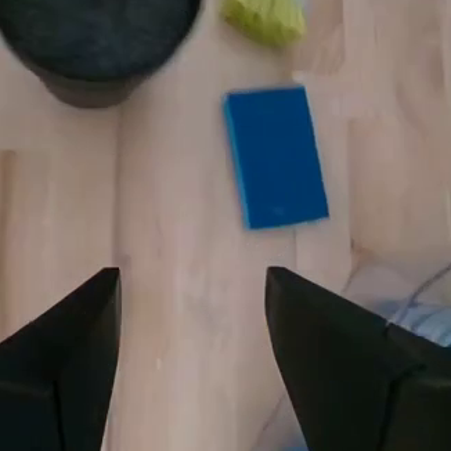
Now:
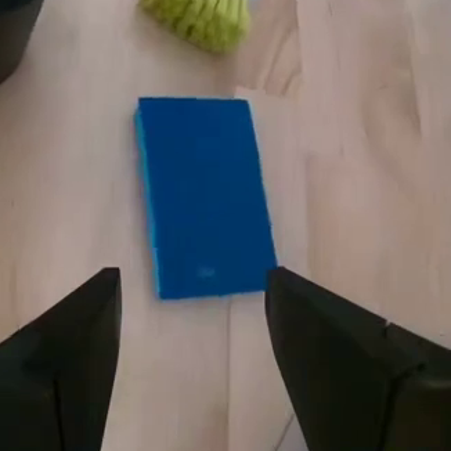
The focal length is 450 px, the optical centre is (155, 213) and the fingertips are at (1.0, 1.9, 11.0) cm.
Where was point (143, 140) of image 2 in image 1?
[232, 126]
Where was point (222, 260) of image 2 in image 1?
[288, 202]
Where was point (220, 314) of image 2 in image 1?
[288, 237]
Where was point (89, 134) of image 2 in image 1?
[194, 120]
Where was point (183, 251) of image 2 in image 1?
[263, 197]
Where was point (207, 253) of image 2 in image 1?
[278, 198]
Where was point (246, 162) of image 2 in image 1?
[304, 135]
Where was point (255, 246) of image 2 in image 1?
[310, 191]
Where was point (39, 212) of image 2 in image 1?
[167, 177]
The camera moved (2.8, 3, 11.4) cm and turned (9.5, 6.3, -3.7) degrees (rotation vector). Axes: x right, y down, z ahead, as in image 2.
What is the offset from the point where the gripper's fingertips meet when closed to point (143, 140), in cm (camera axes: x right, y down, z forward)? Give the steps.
Same point in image 1: (232, 126)
Lens distortion: small
Without the rotation = (232, 126) rotated by (-9.5, -6.3, 3.7) degrees = (184, 206)
Shift in y = 206 - 140 = 66 px
Pixels from centre = 206 - 213 = -7 px
Depth = (focal length · move down - pixels from centre · move ahead) / shift = (450 · 3 - (-7) · 11.4) / 66 = (1350 - (-79.8)) / 66 = 1429.8 / 66 = 21.7 cm
Right of the camera = (x - centre x) · depth / focal length = (143 - 155) · 21.7 / 450 = -0.6 cm
Down from the camera = (y - centre y) · depth / focal length = (140 - 213) · 21.7 / 450 = -3.5 cm
Offset = (right, down, depth) - fingertips = (-0.6, -3.5, 21.7) - (1.0, 1.9, 11.0) = (-1.6, -5.4, 10.7) cm
Would the fingertips close on that exact spot? no
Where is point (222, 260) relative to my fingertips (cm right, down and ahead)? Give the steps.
Same point in image 1: (288, 202)
Lens distortion: small, but the shift is too small to rely on once the turn is undone
Estimated depth ≈ 22.0 cm
Right of the camera = (x - centre x) · depth / focal length = (222 - 155) · 22.0 / 450 = 3.3 cm
Down from the camera = (y - centre y) · depth / focal length = (260 - 213) · 22.0 / 450 = 2.3 cm
Offset = (right, down, depth) - fingertips = (3.3, 2.3, 22.0) - (1.0, 1.9, 11.0) = (2.3, 0.4, 11.0) cm
Would the fingertips close on that exact spot? no
